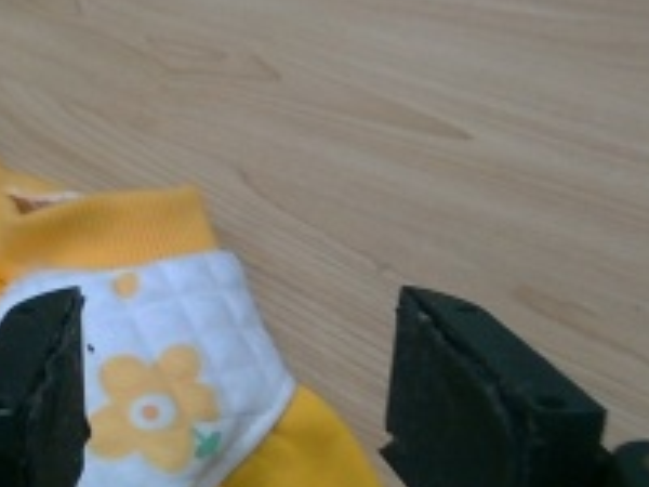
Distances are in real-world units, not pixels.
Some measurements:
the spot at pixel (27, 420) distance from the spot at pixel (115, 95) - 21.2cm
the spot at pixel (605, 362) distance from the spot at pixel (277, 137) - 12.0cm
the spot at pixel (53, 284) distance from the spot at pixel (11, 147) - 9.5cm
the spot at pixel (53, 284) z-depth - 16.7cm
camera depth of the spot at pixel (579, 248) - 21.4cm
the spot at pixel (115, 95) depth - 25.8cm
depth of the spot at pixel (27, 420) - 6.5cm
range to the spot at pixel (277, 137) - 24.3cm
